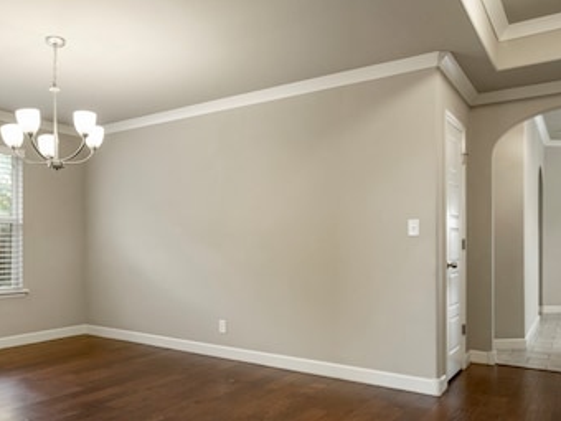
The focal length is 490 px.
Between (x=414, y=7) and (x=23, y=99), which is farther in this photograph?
(x=23, y=99)

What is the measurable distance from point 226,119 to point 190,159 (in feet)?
1.96

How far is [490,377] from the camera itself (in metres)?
4.55

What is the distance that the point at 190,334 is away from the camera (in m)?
5.10

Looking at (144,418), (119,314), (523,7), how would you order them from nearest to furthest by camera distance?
(144,418) → (523,7) → (119,314)

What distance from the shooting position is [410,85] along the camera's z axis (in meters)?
4.14

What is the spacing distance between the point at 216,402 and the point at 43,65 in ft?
10.0

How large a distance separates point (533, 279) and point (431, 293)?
392 cm

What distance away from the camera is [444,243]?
4.09 metres

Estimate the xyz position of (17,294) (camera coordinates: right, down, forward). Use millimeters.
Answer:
(-2991, 954, 5104)

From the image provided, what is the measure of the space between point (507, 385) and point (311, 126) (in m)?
2.76

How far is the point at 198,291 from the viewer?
5.09 metres

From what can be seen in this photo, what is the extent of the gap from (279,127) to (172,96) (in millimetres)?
1143

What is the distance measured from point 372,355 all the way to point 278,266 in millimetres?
1153

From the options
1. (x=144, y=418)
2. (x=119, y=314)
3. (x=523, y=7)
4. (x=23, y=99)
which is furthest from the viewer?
(x=119, y=314)

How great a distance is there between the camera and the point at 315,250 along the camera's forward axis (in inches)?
176

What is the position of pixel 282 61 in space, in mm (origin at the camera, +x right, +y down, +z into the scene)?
(-8, -1201, 4125)

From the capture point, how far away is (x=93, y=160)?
236 inches

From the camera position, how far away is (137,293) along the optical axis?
552cm

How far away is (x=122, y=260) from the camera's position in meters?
5.65

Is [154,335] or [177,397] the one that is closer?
[177,397]

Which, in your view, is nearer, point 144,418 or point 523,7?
point 144,418

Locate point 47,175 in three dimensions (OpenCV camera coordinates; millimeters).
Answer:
(-2811, -417, 5543)
